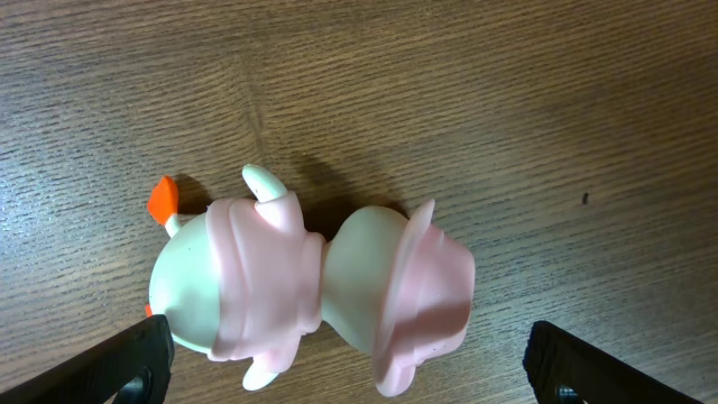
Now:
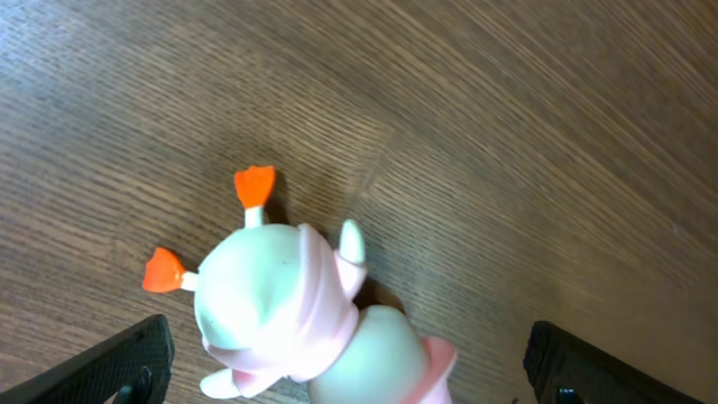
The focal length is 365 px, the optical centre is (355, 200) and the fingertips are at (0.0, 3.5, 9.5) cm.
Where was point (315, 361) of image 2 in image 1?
[302, 306]
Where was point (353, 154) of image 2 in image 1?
[225, 107]
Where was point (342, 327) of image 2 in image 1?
[304, 261]
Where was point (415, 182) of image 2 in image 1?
[301, 82]
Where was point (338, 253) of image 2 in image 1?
[257, 201]
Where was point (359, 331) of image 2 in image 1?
[329, 254]
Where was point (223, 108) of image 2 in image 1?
[92, 164]
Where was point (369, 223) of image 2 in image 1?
[291, 152]
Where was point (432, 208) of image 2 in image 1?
[337, 91]
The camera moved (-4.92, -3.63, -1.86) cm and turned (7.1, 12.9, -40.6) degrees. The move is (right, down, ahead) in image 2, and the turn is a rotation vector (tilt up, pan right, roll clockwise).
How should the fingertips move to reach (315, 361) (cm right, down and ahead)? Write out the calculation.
Same point in image 1: (302, 306)
Lens distortion: small
Without the rotation = (302, 306) rotated by (-7.1, -12.9, 40.6) degrees = (135, 266)
Disparity in x = 135 - 315 = -180 px
Pixels from centre = 135 - 355 = -220 px
Depth = (focal length * move right - pixels from centre * move ahead) / disparity = (365 * (-4.92) - (-220) * (-1.86)) / (-180) = (-1795.8 - 409.2) / (-180) = -2205 / (-180) = 12.2 cm
Right of the camera = (x - centre x) * depth / focal length = (315 - 355) * 12.2 / 365 = -1.3 cm
Down from the camera = (y - centre y) * depth / focal length = (361 - 200) * 12.2 / 365 = 5.4 cm
Offset = (right, down, depth) - fingertips = (-1.3, 5.4, 12.2) - (0.0, 3.5, 9.5) = (-1.3, 1.9, 2.7) cm
Between the fingers? no
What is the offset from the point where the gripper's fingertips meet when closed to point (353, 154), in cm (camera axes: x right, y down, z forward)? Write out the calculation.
Same point in image 1: (225, 107)
Lens distortion: small
Without the rotation = (225, 107) rotated by (-7.1, -12.9, 40.6) degrees = (222, 52)
Disparity in x = 222 - 353 = -131 px
Pixels from centre = 222 - 355 = -133 px
Depth = (focal length * move right - pixels from centre * move ahead) / disparity = (365 * (-4.92) - (-133) * (-1.86)) / (-131) = (-1795.8 - 247.38) / (-131) = -2043.18 / (-131) = 15.6 cm
Right of the camera = (x - centre x) * depth / focal length = (353 - 355) * 15.6 / 365 = -0.1 cm
Down from the camera = (y - centre y) * depth / focal length = (154 - 200) * 15.6 / 365 = -2.0 cm
Offset = (right, down, depth) - fingertips = (-0.1, -2.0, 15.6) - (0.0, 3.5, 9.5) = (-0.1, -5.5, 6.1) cm
Between the fingers? no
